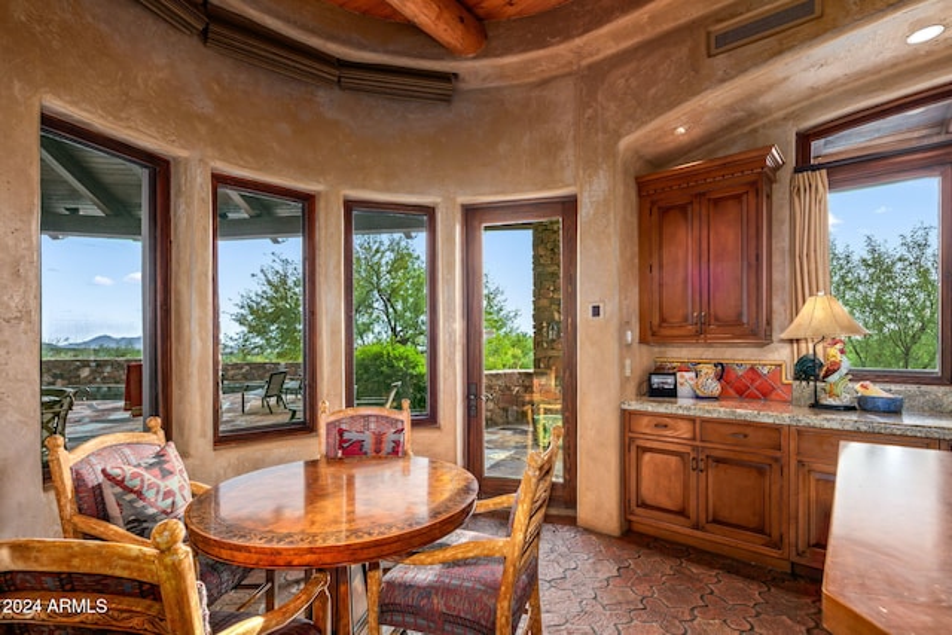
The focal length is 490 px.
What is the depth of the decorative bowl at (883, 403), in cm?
284.0
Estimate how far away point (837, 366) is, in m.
3.04
